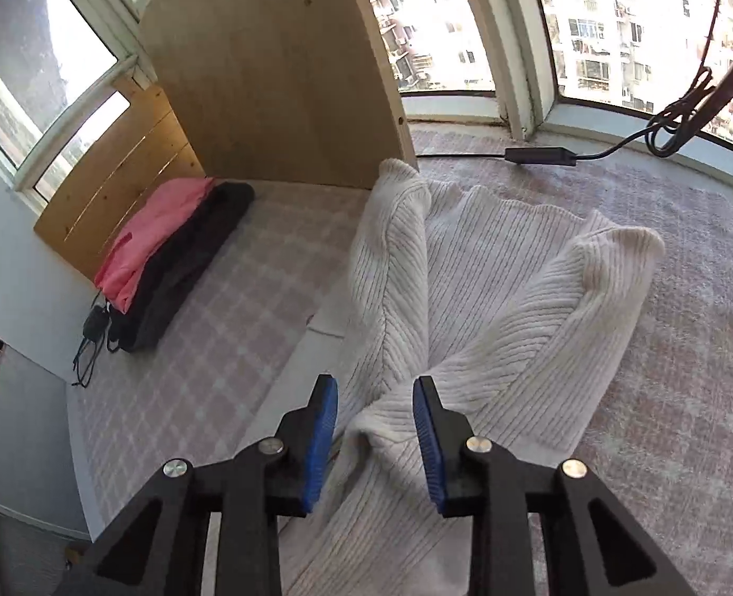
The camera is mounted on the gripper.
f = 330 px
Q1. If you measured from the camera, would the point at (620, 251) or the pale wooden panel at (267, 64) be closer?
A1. It looks like the point at (620, 251) is nearer.

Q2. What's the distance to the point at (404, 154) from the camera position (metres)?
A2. The depth is 0.268 m.

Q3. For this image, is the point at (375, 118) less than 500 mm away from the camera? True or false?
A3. true

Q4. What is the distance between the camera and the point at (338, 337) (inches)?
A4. I'd say 9.2 in.

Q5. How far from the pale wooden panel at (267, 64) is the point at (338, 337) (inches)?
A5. Roughly 11.4 in in a straight line.

